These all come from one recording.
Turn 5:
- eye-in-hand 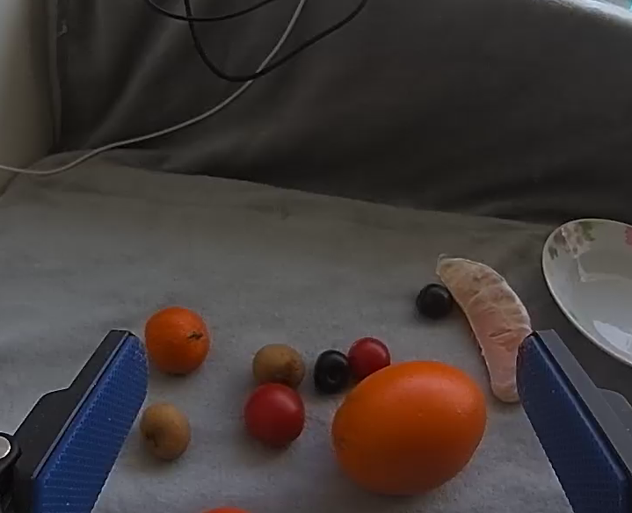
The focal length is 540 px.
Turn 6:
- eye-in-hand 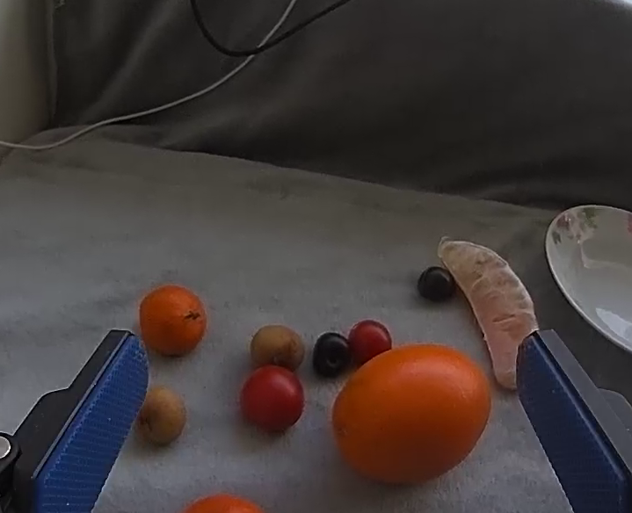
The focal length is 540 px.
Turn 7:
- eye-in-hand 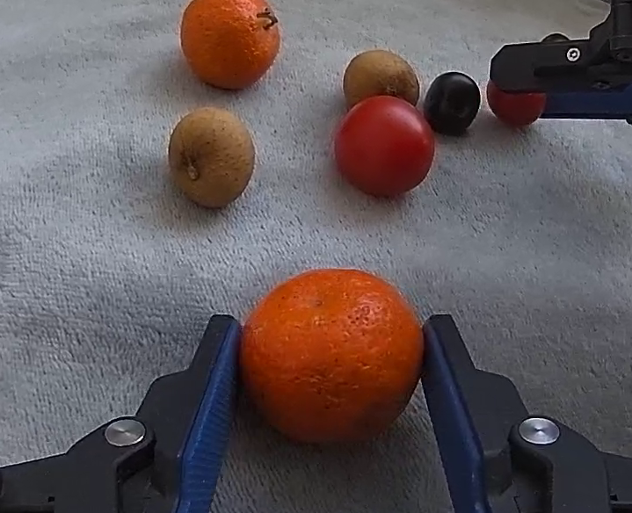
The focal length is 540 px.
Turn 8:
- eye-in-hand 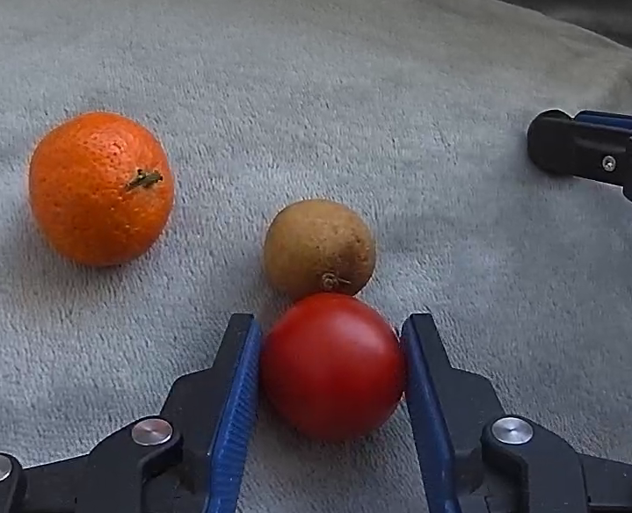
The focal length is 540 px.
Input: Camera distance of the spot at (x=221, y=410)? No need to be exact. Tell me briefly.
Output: The camera is 0.09 m from the spot at (x=221, y=410).
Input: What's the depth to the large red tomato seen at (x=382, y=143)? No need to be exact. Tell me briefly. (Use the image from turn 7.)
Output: The large red tomato seen at (x=382, y=143) sits about 0.16 m away.
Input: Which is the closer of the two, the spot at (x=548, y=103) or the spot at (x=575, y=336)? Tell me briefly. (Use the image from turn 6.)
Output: The spot at (x=575, y=336).
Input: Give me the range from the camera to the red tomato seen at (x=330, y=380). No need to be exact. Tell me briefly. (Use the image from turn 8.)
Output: 0.11 m, roughly.
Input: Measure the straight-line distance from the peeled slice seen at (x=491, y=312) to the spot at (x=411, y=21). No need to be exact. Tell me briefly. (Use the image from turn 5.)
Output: approx 0.23 m
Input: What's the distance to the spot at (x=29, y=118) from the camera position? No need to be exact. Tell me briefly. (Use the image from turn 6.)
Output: About 0.41 m.
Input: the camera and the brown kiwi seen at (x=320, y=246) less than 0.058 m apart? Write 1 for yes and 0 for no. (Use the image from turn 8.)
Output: 0
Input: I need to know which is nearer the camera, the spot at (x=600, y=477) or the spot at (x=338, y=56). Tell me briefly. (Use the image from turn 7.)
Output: That's the spot at (x=600, y=477).
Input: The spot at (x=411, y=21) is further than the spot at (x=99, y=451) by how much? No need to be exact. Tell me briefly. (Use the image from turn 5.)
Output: About 0.29 m further away.
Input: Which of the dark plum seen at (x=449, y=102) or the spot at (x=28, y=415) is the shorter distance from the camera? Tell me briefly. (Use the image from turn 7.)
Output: Going with the spot at (x=28, y=415).
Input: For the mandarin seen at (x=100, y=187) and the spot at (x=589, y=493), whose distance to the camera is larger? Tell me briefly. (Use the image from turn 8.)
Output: The mandarin seen at (x=100, y=187) is deeper.
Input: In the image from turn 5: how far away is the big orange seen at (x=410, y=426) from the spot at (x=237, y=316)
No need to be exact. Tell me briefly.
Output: approx 0.14 m
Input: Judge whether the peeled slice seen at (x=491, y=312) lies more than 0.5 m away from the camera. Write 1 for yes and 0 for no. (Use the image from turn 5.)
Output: 0
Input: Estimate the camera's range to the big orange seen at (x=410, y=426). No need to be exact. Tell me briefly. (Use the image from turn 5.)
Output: I'd say 0.22 m.
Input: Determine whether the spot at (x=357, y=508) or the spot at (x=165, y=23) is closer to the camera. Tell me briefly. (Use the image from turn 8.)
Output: The spot at (x=357, y=508) is closer to the camera.
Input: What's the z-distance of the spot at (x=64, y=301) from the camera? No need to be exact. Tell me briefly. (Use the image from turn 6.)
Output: I'd say 0.29 m.
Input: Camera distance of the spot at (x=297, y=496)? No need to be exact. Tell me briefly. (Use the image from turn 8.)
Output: 0.11 m from the camera.
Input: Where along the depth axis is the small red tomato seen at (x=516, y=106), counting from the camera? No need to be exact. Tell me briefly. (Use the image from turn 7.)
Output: About 0.19 m.
